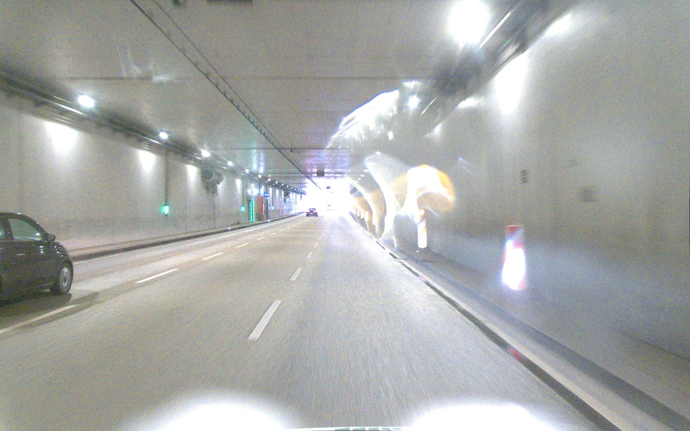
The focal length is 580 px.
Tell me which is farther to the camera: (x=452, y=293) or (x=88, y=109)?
(x=88, y=109)

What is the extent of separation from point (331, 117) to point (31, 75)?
1118 centimetres

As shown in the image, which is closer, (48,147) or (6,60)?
(6,60)

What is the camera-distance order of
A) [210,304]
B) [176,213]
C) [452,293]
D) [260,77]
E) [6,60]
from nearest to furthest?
1. [210,304]
2. [452,293]
3. [6,60]
4. [260,77]
5. [176,213]

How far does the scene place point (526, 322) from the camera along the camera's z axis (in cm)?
763

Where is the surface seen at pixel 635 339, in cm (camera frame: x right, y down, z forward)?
(317, 135, 645)

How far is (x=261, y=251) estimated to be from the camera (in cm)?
2166

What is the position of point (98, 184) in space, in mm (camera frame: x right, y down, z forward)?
(-9541, -1007, 21981)

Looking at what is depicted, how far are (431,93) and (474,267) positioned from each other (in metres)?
6.85

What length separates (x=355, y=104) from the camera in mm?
21206

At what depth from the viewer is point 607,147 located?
24.2 ft

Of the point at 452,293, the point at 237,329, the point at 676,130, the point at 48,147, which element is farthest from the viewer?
the point at 48,147

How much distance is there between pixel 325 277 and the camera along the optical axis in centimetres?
1371

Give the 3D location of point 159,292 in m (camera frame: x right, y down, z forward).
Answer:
(-3.49, 1.39, 10.55)

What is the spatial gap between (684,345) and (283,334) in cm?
441

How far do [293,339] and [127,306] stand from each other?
12.0 feet

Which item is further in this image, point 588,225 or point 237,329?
point 588,225

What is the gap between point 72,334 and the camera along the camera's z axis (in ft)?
23.2

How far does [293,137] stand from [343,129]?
14.0 feet

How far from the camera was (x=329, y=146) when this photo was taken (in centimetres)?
3475

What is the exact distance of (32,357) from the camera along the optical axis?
5.89 meters

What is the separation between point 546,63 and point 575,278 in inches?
136

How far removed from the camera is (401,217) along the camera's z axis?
31771 millimetres
